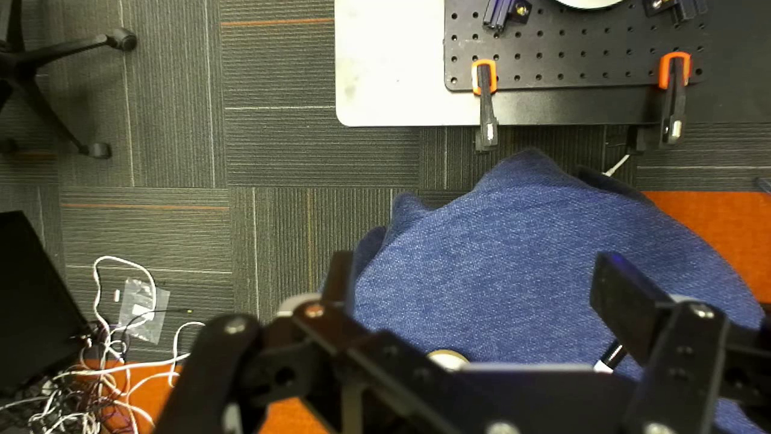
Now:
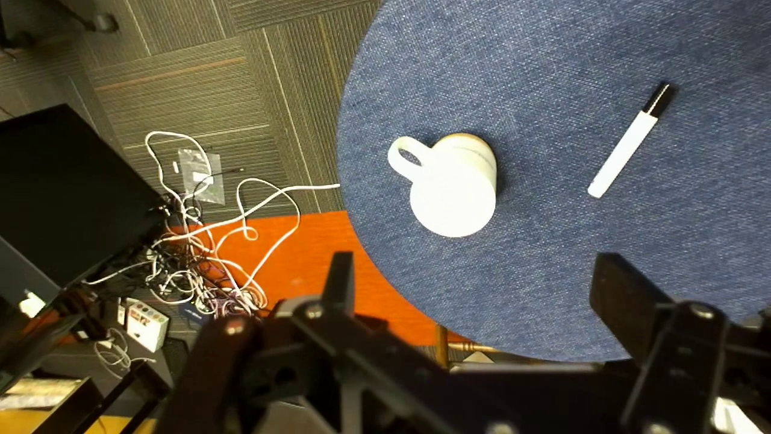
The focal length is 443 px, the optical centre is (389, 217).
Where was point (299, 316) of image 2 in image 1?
on the gripper
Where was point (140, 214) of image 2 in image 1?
[56, 340]
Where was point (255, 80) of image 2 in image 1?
[231, 229]
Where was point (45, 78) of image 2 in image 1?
[10, 183]
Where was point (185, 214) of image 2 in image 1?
[108, 348]
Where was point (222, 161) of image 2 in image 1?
[170, 299]
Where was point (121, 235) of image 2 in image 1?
[28, 362]
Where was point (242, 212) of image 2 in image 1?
[174, 356]
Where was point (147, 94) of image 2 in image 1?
[115, 220]
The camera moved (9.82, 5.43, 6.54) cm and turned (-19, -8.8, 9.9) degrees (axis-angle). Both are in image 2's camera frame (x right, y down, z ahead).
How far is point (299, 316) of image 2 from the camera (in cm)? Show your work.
In image 1: it moves with the camera, so can't triangulate
Depth by eye ≈ 11.2 cm
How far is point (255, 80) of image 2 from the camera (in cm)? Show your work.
In image 1: (231, 229)
Lens distortion: small
Without the rotation = (231, 229) rotated by (19, 8.8, -9.9) degrees = (292, 103)
Disparity in x = 292 − 255 = 37 px
Pixels from centre = 292 − 389 = -97 px
Depth = (focal length × move right − pixels from centre × move ahead) / disparity = (443 × 9.82 − (-97) × 6.54) / 37 = (4350.26 − (-634.38)) / 37 = 4984.64 / 37 = 134.7 cm
